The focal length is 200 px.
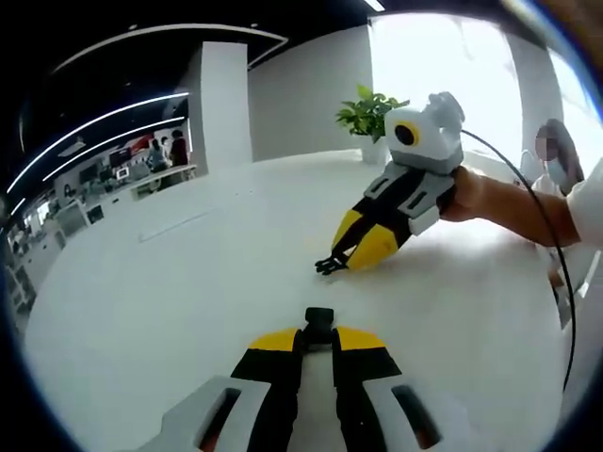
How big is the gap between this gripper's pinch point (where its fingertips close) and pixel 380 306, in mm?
60

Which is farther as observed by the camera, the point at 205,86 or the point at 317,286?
the point at 205,86

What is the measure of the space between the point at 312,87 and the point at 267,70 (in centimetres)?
108.5

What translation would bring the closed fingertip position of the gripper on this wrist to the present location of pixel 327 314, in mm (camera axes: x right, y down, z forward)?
(14, 4, 6)

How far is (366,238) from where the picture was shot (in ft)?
0.556

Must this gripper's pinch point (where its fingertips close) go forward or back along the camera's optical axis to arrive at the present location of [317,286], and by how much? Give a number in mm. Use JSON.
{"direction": "forward", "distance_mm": 43}

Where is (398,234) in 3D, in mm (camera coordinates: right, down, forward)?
(73, -1, 156)

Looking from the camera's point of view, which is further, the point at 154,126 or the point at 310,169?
the point at 154,126

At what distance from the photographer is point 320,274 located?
18.1cm

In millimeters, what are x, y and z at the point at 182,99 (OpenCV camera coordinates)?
(-2820, -3018, 2934)

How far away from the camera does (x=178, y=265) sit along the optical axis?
7.78 inches

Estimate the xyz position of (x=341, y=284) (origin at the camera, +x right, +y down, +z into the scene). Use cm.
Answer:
(2.7, 4.2, 16.8)

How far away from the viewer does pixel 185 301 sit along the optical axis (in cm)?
14.9

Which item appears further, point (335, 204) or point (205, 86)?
point (205, 86)

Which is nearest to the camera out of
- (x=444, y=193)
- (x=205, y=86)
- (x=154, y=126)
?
(x=444, y=193)

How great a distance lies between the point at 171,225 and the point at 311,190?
11.57 inches

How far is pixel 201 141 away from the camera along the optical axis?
2.168 metres

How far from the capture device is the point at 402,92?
1.615 metres

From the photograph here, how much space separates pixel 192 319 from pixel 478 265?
11.60 inches

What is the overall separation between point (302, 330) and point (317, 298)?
3.3 centimetres

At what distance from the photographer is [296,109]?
250.9cm

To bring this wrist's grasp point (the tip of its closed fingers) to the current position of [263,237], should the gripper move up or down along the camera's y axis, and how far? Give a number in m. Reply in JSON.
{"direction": "up", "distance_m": 0.049}

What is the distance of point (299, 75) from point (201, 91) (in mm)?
1397

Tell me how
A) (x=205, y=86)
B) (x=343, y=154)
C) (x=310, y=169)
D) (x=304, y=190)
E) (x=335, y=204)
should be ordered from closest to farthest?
(x=335, y=204) → (x=304, y=190) → (x=310, y=169) → (x=343, y=154) → (x=205, y=86)

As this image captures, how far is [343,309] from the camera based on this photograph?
14.4 cm

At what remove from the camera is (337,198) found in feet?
1.211

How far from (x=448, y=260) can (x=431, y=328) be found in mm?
103
